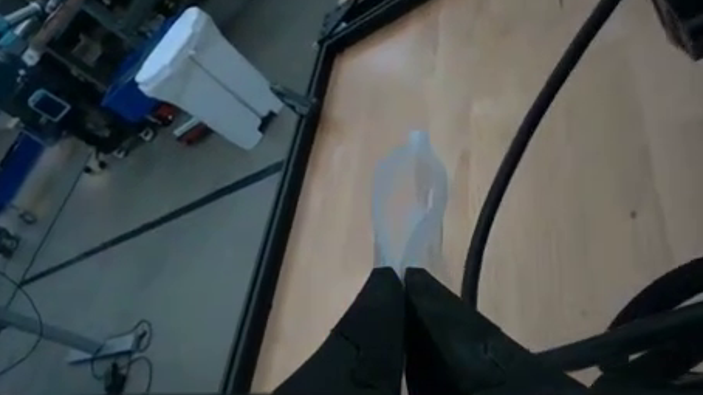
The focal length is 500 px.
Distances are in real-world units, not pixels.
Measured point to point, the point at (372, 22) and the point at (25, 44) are 352 centimetres apart.
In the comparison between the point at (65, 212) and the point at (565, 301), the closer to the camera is the point at (565, 301).
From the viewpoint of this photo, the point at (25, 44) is 330 centimetres away.
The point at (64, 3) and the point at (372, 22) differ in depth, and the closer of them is the point at (372, 22).
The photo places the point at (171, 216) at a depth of 281 centimetres.
